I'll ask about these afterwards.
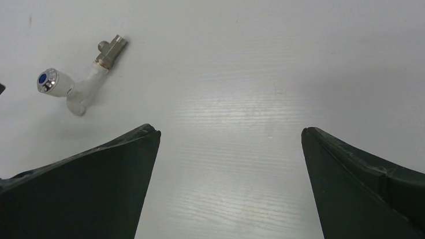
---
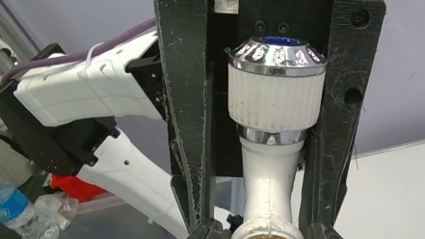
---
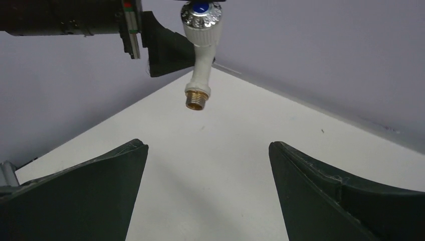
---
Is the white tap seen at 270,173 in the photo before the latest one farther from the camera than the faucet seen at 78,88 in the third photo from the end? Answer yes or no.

No.

